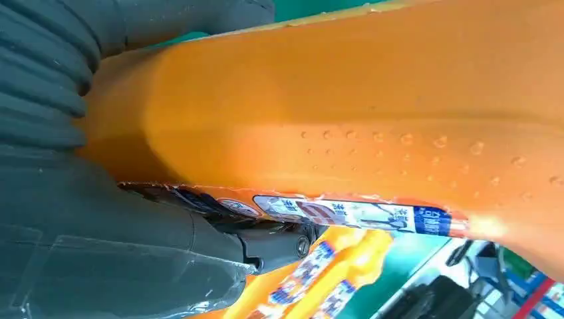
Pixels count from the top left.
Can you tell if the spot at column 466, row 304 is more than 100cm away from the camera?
no
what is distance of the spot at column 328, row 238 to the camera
Estimated at 30.0cm.
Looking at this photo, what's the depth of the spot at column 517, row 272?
Somewhere near 192.8cm.
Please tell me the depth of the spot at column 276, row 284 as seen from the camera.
It's roughly 28.7cm from the lens.
